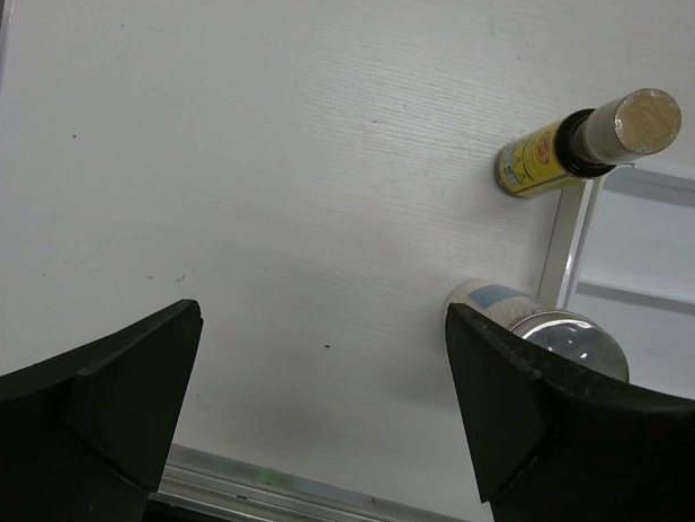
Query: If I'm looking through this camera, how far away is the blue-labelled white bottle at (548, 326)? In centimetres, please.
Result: 20 cm.
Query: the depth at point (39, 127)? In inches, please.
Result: 14 in.
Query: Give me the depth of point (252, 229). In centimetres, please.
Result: 35 cm.
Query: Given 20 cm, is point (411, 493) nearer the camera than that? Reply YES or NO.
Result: NO.
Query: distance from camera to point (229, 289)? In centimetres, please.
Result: 35 cm.
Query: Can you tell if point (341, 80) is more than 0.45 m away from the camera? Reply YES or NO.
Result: NO.
